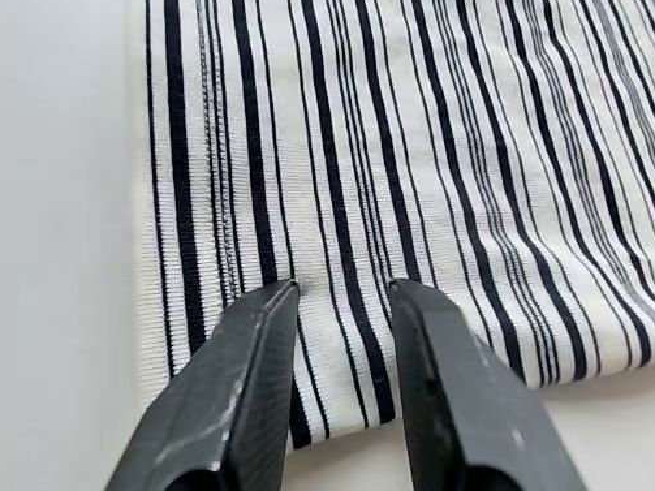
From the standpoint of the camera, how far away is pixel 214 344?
67 mm

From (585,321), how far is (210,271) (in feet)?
0.340

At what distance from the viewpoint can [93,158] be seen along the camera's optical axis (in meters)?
0.106

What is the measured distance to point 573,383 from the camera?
0.112 meters

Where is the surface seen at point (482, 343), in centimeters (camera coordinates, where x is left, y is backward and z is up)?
(-2.6, -6.5, -1.6)

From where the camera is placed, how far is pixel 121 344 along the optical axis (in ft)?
0.309

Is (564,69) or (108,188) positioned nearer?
(108,188)

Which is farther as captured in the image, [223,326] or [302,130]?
[302,130]

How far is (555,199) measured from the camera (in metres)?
0.125

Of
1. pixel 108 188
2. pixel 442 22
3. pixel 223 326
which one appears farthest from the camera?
pixel 442 22

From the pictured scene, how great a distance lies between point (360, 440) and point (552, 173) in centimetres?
10.2

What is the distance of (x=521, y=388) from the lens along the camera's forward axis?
0.056m

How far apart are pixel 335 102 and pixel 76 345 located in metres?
0.093

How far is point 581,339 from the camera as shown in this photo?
0.105 m

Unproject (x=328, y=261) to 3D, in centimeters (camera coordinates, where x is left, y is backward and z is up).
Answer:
(0.0, -10.6, -0.4)

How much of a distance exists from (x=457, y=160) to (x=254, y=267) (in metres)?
0.070

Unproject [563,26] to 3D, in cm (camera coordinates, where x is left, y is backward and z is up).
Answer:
(-8.9, -14.9, 8.3)

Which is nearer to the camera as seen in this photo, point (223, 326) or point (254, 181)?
point (223, 326)

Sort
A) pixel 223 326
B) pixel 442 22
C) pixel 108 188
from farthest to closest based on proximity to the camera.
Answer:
pixel 442 22 → pixel 108 188 → pixel 223 326

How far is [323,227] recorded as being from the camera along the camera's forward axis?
0.356 feet

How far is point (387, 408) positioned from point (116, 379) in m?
0.064

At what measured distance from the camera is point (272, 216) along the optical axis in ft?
0.351

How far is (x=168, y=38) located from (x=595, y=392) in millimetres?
161
